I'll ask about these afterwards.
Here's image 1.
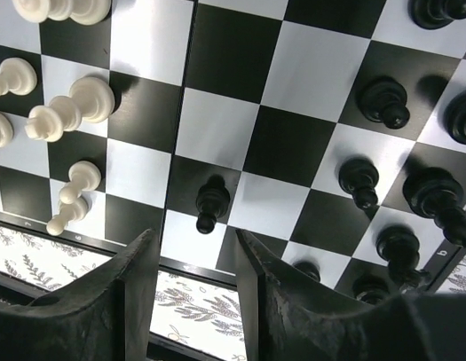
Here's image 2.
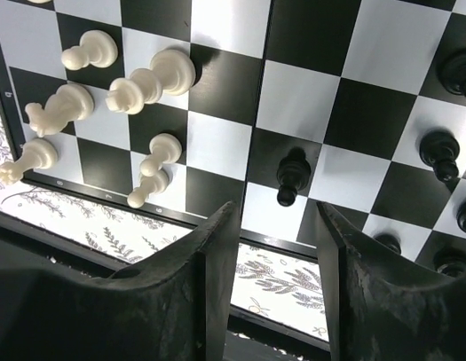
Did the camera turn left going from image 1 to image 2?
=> Yes.
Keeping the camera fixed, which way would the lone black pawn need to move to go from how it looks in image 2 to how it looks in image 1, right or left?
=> Left.
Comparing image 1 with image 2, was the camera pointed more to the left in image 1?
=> No.
